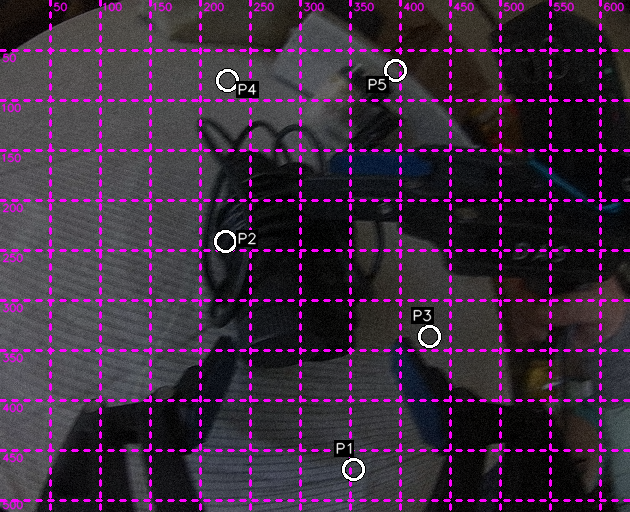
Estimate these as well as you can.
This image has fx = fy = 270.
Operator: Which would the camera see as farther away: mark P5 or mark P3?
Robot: mark P5
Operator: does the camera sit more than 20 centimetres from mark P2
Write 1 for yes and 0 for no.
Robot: 0
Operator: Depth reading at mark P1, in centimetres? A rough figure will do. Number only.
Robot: 12
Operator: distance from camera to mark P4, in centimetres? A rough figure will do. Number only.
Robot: 21
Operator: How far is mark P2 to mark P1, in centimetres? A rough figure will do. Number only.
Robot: 14
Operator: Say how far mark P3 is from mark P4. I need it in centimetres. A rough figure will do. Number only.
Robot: 30
